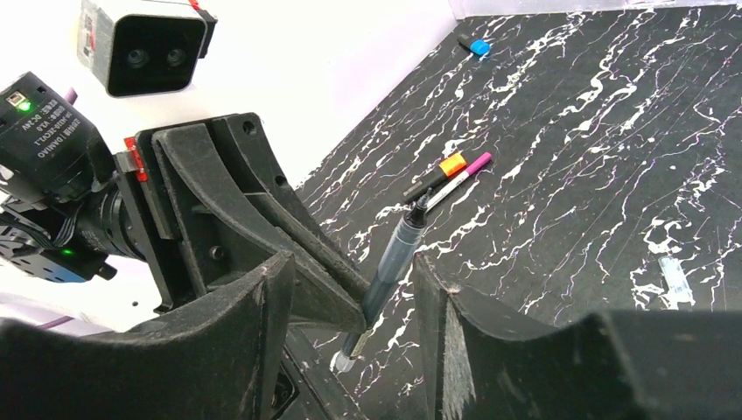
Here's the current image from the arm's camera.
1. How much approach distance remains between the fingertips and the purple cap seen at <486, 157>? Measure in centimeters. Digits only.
31.9
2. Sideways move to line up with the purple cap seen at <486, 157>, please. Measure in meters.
right by 0.173
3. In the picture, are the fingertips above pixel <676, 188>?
no
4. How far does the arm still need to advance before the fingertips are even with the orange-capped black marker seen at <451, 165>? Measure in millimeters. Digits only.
323
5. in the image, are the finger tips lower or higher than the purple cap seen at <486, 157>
lower
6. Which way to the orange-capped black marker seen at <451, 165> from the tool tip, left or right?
right
